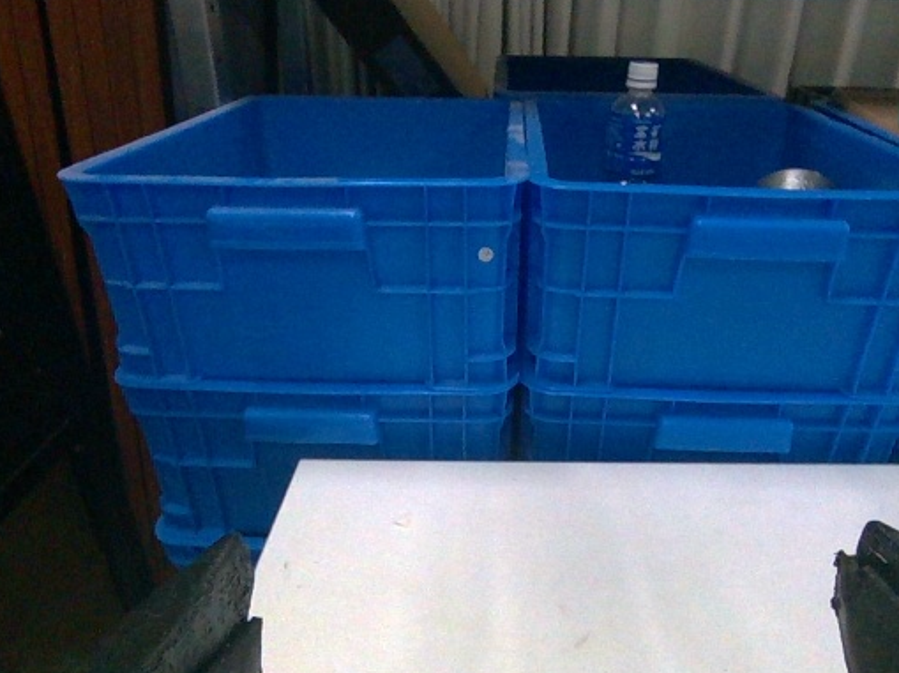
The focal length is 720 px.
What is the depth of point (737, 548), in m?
0.474
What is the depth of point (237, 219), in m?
0.458
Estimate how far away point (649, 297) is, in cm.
50.5
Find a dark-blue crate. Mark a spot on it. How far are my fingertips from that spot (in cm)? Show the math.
Where the fingertips would meet: pixel (553, 560), depth ~ 10.0 cm
Dark-blue crate: pixel (317, 241), depth ~ 46.5 cm
Forward = object depth - fingertip depth = 46.5 - 10.0 = 36.5 cm
Right of the fingertips ~ -12.2 cm
Down from the fingertips ~ -12.6 cm
Distance = sqrt(forward**2 + right**2 + down**2) = sqrt(36.5**2 + (-12.2)**2 + (-12.6)**2) = 40.5 cm
